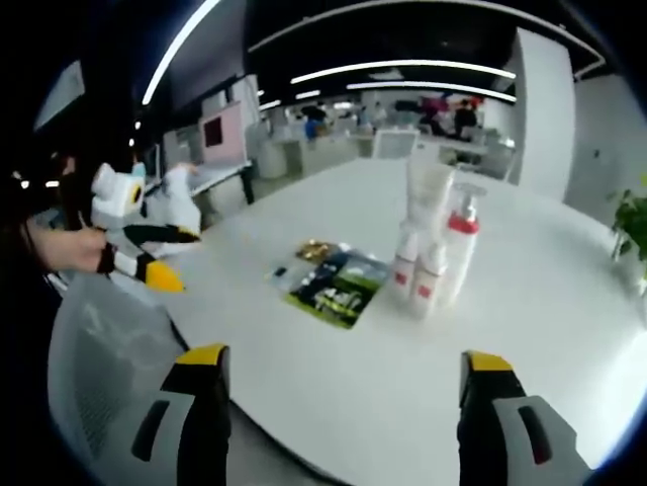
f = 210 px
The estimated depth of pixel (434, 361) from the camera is 20.6 centimetres.
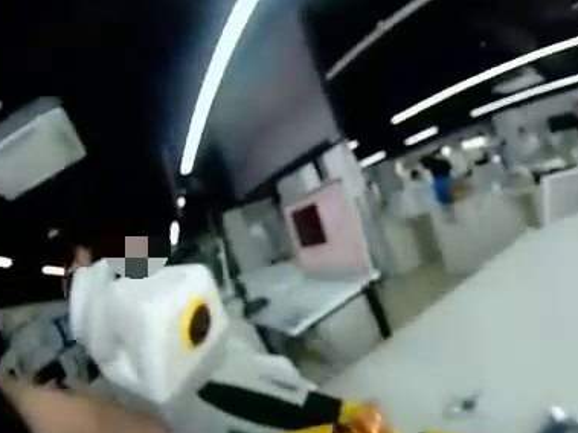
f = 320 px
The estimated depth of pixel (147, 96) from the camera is 268.7 centimetres.
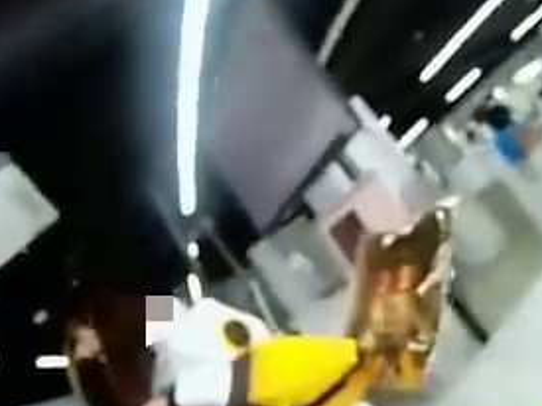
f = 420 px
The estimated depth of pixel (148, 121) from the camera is 312.3 centimetres.
